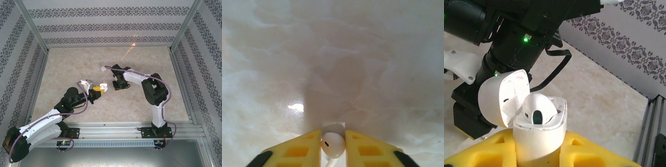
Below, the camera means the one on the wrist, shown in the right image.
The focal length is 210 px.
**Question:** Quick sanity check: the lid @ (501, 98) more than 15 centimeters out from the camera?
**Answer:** No

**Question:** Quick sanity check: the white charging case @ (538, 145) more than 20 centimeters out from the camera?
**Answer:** No

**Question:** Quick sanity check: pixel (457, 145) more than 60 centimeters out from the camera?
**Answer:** No

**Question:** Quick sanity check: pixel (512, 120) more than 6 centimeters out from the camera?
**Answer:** Yes

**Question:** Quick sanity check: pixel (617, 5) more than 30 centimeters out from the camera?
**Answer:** Yes

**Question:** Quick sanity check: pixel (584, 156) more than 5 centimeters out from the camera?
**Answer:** Yes

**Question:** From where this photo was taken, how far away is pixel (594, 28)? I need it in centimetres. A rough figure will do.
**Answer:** 73 centimeters

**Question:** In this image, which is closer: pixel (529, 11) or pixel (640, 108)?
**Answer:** Pixel (529, 11)

